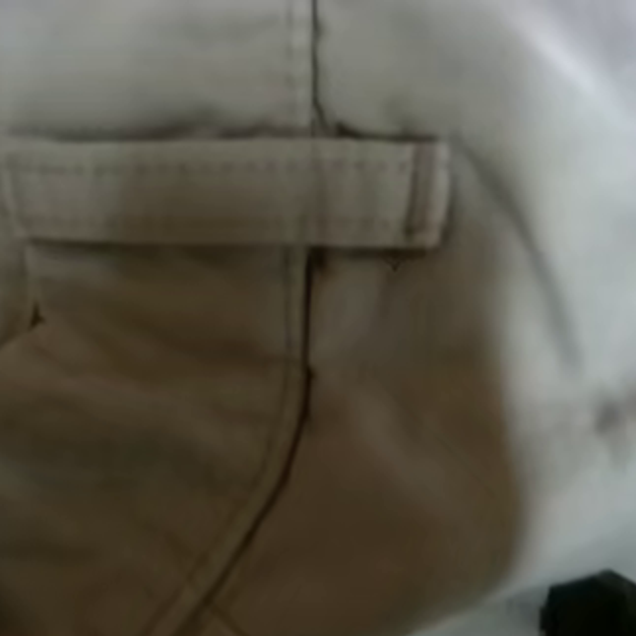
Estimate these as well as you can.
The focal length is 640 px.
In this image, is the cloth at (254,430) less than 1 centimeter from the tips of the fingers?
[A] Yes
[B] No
[B]
